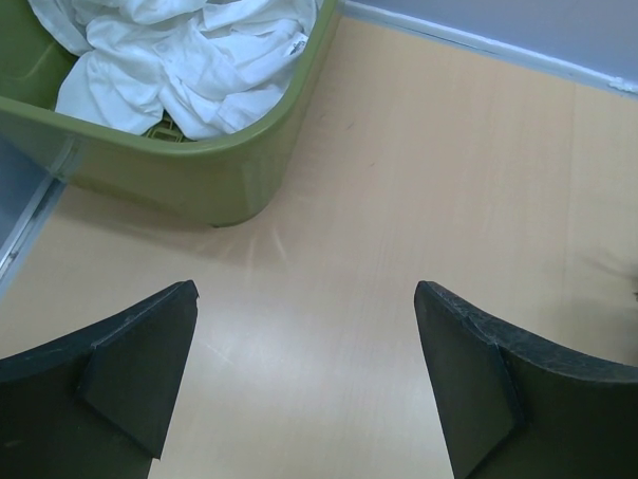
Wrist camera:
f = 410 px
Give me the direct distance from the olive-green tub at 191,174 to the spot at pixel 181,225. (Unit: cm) ~13.9 cm
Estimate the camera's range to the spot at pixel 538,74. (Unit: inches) ~19.9 in
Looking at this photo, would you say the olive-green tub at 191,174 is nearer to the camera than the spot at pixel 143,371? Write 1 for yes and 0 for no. 0
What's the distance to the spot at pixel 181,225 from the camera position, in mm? ~403 mm
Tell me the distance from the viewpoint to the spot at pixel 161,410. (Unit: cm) ~11.8 cm
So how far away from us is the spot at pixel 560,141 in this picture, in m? ~0.470 m
